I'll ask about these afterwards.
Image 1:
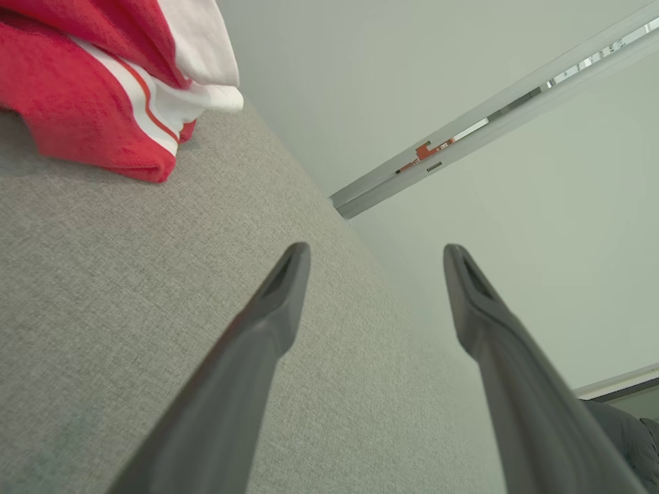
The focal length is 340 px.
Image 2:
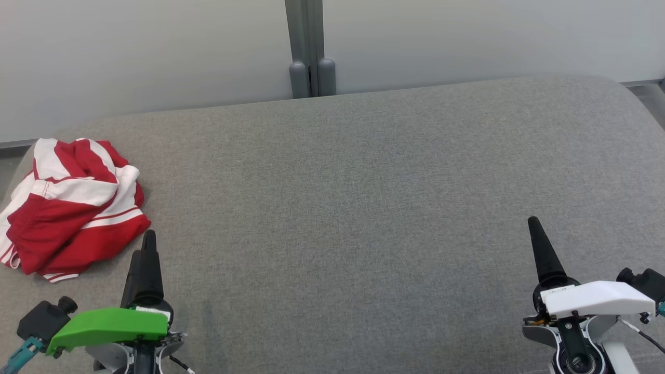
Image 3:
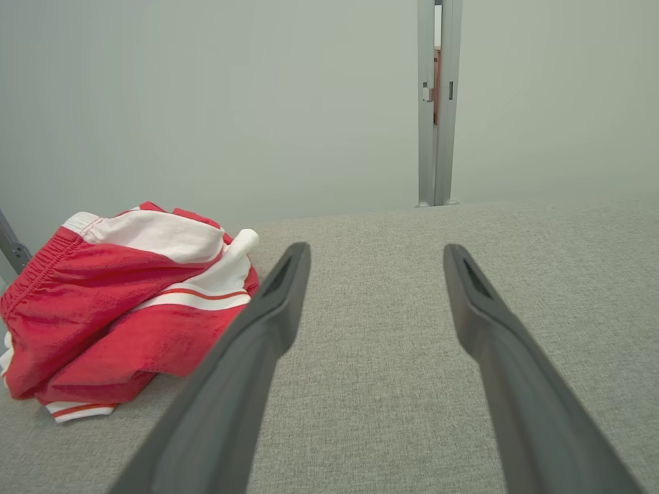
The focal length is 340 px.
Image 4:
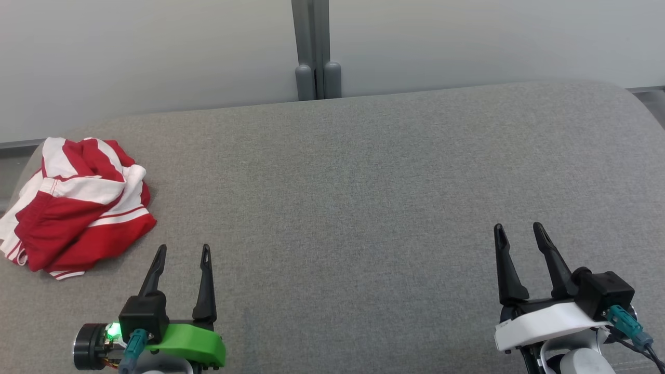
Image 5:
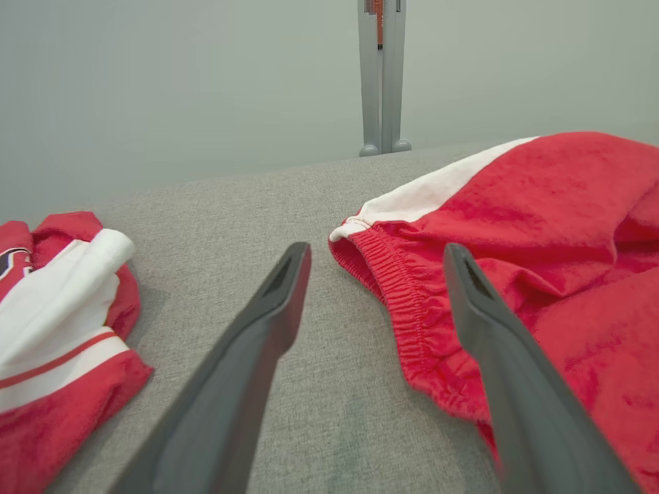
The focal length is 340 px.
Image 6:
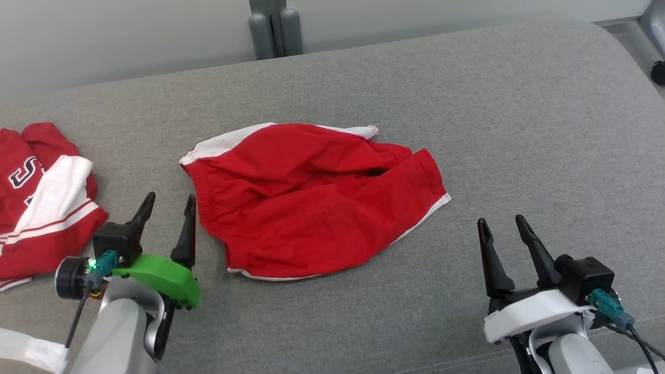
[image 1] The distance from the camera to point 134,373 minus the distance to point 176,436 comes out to 4.8 inches.
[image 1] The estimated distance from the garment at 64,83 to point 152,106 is 1.9 inches.
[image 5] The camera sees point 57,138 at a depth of 22.9 inches.
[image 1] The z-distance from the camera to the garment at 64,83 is 6.1 inches.
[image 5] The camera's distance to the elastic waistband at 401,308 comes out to 6.3 inches.
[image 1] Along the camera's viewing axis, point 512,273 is 32.9 inches out.
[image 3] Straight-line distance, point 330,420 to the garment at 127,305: 6.1 inches.
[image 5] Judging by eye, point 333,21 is 20.5 inches from the camera.
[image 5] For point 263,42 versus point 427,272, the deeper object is point 263,42.
